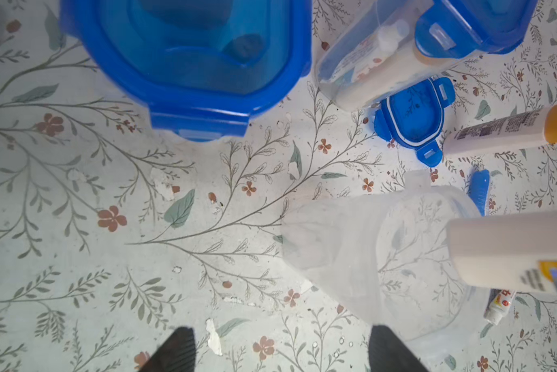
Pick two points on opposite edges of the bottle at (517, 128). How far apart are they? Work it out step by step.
True span ≈ 3.3 cm
Endpoints: (514, 114), (522, 148)
Span in pixels = √((522 − 514)² + (148 − 114)²) = 35 px
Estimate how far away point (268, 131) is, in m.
0.25
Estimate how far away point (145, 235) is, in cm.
21.4
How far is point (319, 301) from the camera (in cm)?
26.1
